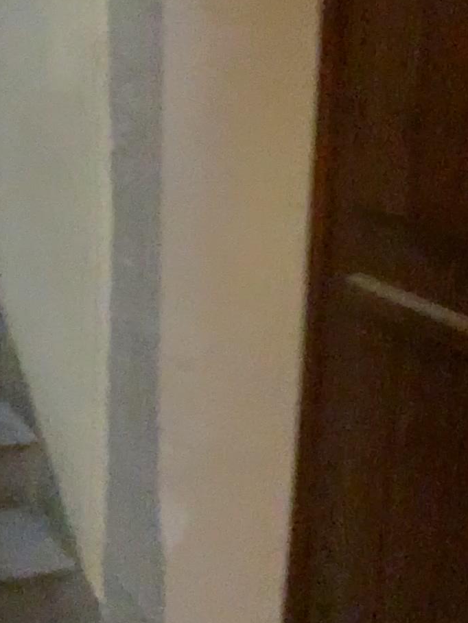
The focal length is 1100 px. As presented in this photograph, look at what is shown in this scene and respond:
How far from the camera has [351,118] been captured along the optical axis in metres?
1.71

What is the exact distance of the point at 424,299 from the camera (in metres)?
1.54

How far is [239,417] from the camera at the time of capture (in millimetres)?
1907

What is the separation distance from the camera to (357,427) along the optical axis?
173 cm

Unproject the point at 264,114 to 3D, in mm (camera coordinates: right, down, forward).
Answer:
(50, -323, 1788)

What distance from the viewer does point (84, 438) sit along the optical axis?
231 cm

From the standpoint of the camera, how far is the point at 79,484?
7.76ft

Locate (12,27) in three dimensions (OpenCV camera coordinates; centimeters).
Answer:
(-50, -65, 253)

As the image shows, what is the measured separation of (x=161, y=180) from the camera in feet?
5.84

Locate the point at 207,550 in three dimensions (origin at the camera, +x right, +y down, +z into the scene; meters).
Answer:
(-0.04, 0.42, 1.95)

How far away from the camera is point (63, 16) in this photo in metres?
2.16

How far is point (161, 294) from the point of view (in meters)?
1.83

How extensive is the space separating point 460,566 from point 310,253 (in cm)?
60
